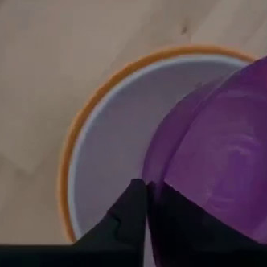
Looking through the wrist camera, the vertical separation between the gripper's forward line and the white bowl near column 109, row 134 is 0.006 m up.
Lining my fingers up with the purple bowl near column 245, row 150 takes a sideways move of 0.050 m to the right.
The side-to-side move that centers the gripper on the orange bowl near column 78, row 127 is 0.039 m to the left.
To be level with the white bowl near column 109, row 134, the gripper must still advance 0.057 m.
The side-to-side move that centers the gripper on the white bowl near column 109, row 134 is 0.021 m to the left.
